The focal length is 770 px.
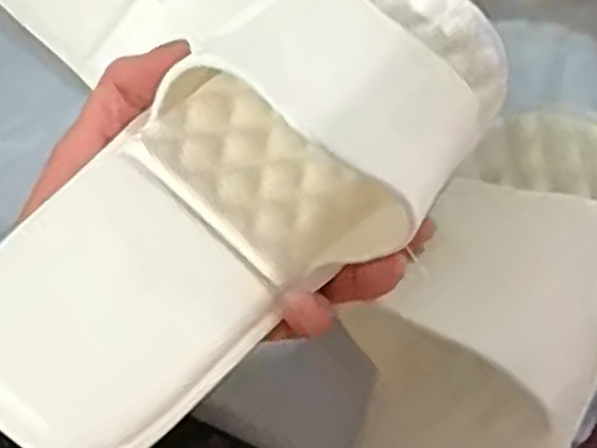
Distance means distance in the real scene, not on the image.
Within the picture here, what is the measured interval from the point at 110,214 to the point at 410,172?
103 mm

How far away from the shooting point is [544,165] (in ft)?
1.059

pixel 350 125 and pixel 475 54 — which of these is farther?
pixel 475 54

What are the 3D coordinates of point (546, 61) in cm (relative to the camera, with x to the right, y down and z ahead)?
(12.9, -8.4, 40.9)

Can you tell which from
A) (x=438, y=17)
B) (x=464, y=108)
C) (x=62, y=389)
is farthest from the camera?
(x=438, y=17)

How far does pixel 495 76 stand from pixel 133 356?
190mm

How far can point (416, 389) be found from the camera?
31.8cm

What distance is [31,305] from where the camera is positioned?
240 millimetres

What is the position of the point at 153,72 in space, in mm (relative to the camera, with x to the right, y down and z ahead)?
(-51, -53, 275)

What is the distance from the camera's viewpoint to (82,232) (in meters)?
0.257

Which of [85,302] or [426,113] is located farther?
[426,113]

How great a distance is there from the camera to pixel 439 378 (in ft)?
1.024

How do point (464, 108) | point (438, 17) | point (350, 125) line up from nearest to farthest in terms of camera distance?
1. point (350, 125)
2. point (464, 108)
3. point (438, 17)

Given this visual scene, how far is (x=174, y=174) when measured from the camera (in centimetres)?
27.3

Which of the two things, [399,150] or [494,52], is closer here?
[399,150]

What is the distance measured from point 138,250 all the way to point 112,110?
0.053 meters

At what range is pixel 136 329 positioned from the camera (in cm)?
24.9

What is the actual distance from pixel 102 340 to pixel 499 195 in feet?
0.542

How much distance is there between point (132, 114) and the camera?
0.279 m

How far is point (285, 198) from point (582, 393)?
129 millimetres

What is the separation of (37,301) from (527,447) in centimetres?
18.0

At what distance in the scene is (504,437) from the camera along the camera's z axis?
0.283 meters

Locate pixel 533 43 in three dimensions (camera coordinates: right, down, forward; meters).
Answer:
(0.123, -0.094, 0.412)
